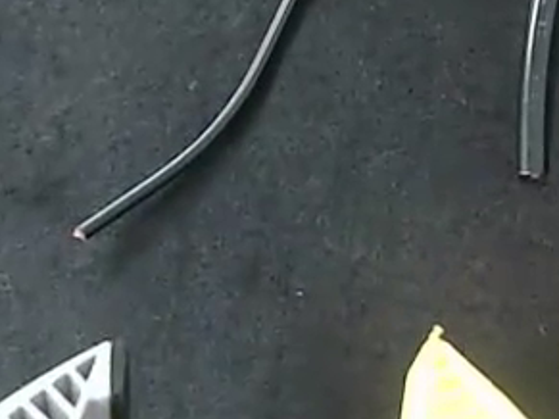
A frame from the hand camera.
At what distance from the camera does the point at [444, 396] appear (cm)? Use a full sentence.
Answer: The z-distance from the camera to the point at [444, 396] is 11.8 cm.
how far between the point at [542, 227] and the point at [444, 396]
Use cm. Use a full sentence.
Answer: Between the point at [542, 227] and the point at [444, 396], the distance is 7.1 cm.
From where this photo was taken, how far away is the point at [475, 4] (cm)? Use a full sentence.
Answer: In this image, the depth of the point at [475, 4] is roughly 19.6 cm.
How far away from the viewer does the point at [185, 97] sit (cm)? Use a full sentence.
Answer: The distance from the camera to the point at [185, 97] is 19.3 cm.
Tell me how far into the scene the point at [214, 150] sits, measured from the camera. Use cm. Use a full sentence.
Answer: In camera coordinates, the point at [214, 150] has a depth of 18.8 cm.
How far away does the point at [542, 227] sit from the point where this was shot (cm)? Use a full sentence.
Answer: The range from the camera to the point at [542, 227] is 17.9 cm.
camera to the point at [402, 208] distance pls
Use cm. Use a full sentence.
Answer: The z-distance from the camera to the point at [402, 208] is 18.1 cm.
